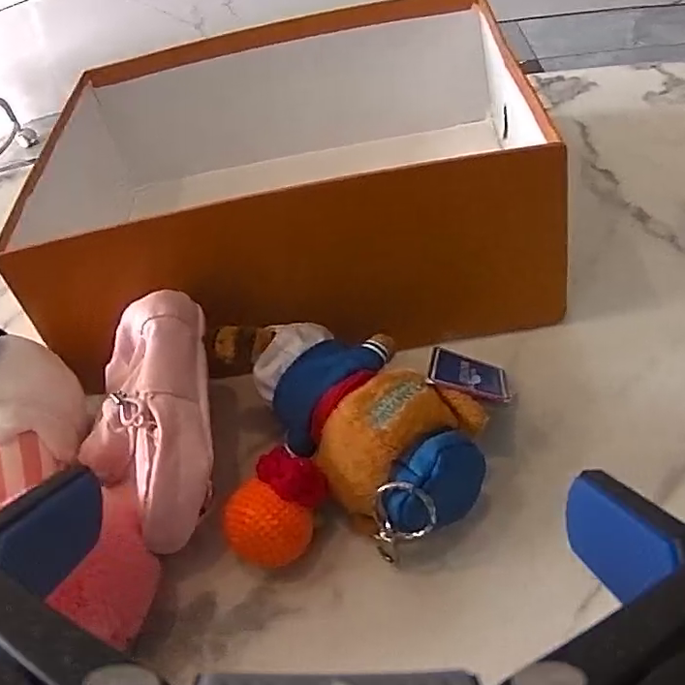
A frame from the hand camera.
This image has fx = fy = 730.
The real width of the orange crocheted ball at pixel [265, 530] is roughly 4.0 centimeters.
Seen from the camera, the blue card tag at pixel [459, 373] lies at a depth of 34.2 centimeters.
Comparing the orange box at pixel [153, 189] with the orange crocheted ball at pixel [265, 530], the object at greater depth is the orange box.
